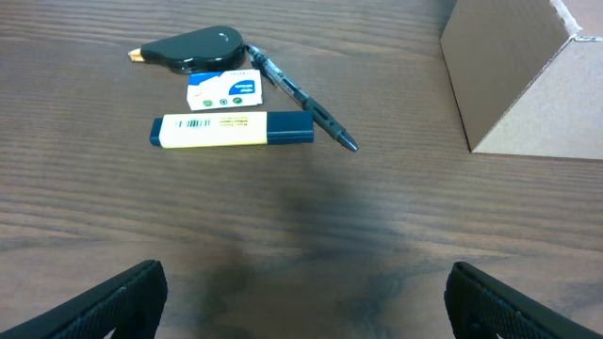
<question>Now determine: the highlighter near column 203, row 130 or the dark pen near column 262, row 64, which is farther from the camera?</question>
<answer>Depth comparison of the highlighter near column 203, row 130 and the dark pen near column 262, row 64: the farther is the dark pen.</answer>
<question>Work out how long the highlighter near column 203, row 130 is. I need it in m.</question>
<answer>End to end, the highlighter near column 203, row 130 spans about 0.115m.</answer>
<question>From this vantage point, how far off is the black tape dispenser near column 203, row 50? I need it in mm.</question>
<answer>From where the picture was taken, the black tape dispenser near column 203, row 50 is about 253mm away.</answer>
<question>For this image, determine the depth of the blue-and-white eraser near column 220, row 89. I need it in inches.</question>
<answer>The distance between the lens and the blue-and-white eraser near column 220, row 89 is 9.2in.</answer>
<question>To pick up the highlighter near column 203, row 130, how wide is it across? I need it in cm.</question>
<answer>The span of the highlighter near column 203, row 130 from edge to edge is 2.5cm.</answer>
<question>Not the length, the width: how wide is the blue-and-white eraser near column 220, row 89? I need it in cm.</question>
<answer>The estimated width of the blue-and-white eraser near column 220, row 89 is 2.9cm.</answer>
